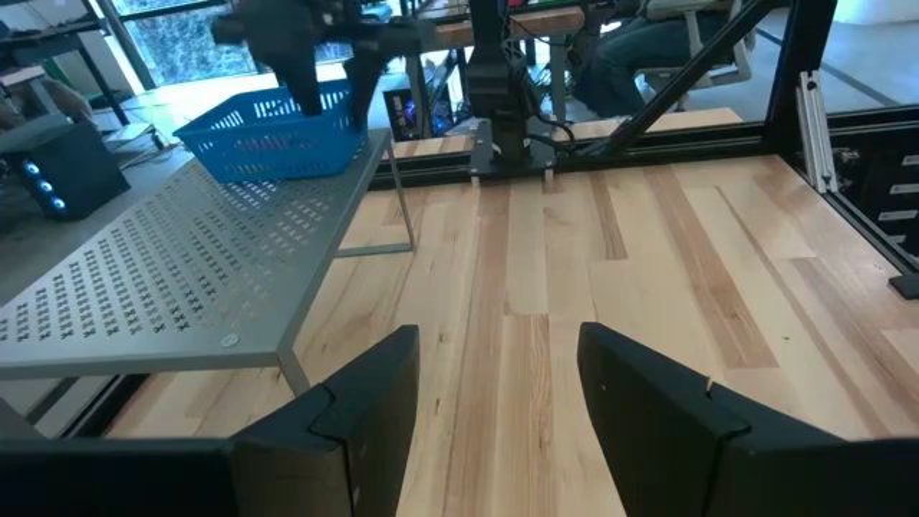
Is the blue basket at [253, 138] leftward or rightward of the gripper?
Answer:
left
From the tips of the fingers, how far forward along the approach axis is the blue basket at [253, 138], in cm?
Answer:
31.2 centimeters ahead.
